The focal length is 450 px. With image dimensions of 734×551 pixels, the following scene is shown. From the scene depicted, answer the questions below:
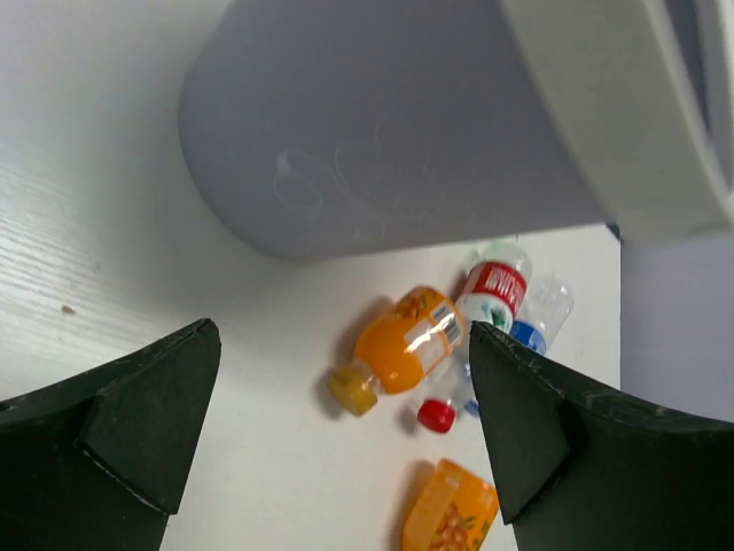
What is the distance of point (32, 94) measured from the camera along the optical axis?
10.13 inches

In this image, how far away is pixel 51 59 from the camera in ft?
0.87

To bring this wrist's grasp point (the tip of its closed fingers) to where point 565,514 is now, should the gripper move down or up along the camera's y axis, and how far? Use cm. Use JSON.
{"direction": "down", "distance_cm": 2.5}

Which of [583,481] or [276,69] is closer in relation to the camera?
[583,481]

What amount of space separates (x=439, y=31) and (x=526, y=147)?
48mm

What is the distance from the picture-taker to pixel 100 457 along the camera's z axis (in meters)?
0.08

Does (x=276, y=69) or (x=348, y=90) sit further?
(x=276, y=69)

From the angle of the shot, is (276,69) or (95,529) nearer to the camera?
(95,529)

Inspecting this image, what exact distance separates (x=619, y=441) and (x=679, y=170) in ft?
0.34

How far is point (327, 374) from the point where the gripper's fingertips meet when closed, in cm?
23.4

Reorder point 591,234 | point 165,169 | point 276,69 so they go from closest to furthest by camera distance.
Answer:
point 276,69 → point 165,169 → point 591,234

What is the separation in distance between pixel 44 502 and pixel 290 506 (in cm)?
29.8

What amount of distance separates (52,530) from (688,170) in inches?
6.80

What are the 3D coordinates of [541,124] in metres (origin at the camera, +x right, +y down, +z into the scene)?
(0.058, -0.049, 0.140)

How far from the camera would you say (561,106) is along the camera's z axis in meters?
0.12

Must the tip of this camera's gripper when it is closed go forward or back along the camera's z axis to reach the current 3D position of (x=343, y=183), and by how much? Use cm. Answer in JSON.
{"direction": "forward", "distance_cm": 7.2}

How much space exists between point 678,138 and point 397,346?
256mm

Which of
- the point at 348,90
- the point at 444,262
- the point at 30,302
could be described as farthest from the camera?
the point at 444,262

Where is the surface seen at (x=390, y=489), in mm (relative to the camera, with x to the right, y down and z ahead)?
(29, 189, 404)

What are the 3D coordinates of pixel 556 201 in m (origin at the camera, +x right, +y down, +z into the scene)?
(0.076, -0.030, 0.171)

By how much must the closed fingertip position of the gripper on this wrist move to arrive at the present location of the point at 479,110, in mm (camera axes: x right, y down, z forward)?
(47, -74, 3)

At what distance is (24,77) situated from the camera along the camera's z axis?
0.26 m

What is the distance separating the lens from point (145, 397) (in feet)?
0.33

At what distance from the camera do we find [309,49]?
191mm

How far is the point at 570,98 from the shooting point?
0.395ft

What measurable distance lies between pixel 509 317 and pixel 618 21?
0.38 meters

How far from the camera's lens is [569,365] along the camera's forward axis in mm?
675
